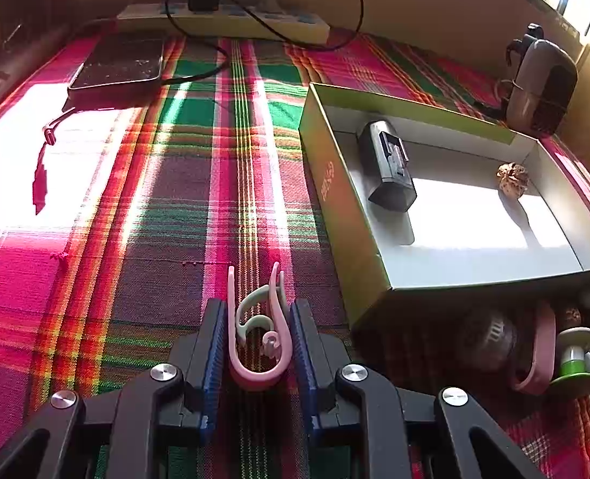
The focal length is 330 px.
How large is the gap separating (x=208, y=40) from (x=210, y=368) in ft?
1.160

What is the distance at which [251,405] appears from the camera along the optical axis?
110 millimetres

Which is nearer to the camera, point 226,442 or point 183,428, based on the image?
point 183,428

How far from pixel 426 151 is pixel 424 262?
0.112 metres

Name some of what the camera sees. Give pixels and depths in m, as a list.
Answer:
- phone (122, 64): 0.220 m
- open cardboard box (332, 194): 0.159 m
- walnut (513, 178): 0.216 m
- black battery pack (389, 167): 0.179 m
- pink U-shaped clip (257, 367): 0.116 m

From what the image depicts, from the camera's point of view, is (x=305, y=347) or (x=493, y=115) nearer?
(x=305, y=347)

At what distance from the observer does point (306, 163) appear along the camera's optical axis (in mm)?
198

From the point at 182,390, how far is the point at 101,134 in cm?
17.8

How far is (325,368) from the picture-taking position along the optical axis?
8.2cm

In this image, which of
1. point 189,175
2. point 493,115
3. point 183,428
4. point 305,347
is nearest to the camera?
point 183,428

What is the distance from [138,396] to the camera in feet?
0.211

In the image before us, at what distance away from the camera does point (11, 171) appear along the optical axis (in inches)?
5.73

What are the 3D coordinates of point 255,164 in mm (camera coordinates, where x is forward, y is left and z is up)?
(189, 23, 43)

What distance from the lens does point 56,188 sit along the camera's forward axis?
147 millimetres

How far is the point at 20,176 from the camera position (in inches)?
5.73

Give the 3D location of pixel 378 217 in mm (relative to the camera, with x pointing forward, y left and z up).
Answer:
(181, -46, 12)

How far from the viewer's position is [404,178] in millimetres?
177

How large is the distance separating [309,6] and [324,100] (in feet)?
1.105
